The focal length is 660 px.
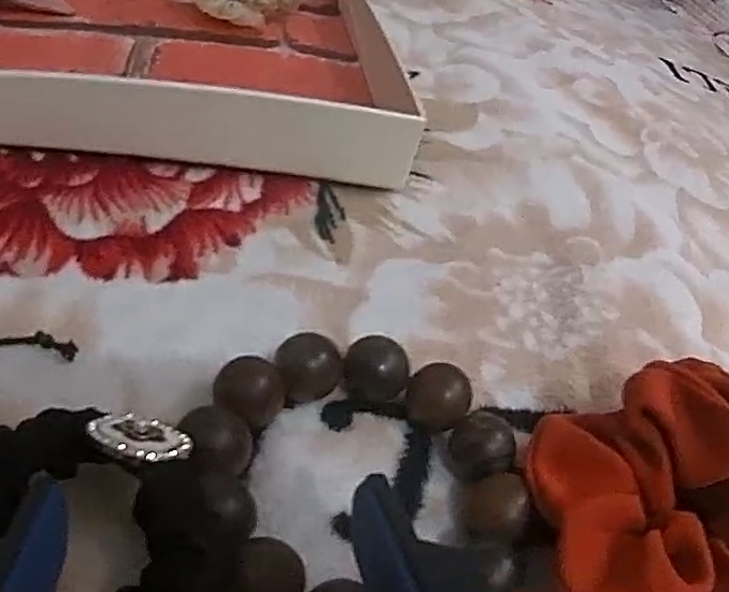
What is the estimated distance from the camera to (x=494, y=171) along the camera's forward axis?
0.998 feet

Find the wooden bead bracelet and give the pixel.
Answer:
(345, 470)

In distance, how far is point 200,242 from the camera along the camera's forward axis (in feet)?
0.727

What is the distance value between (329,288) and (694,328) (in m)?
0.151

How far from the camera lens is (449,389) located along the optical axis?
0.180 m

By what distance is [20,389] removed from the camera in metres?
0.157

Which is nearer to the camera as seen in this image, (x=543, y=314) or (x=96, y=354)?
(x=96, y=354)

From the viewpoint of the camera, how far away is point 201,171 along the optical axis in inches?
10.11

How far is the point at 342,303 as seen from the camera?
0.217m

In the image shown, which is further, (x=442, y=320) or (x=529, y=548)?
(x=442, y=320)

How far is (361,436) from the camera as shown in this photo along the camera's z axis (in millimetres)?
178

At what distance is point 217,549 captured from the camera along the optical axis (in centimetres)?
12.5

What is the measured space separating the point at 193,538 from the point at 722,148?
449mm

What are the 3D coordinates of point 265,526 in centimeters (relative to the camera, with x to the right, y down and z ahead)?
(-2.2, 5.5, 14.9)

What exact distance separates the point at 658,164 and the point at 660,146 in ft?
0.107

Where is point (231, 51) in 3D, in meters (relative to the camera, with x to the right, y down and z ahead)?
(-0.067, -0.134, 0.339)

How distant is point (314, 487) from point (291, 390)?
0.090 feet

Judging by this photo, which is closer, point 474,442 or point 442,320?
point 474,442

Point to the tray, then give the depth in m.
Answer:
[66, 131], 0.233 m
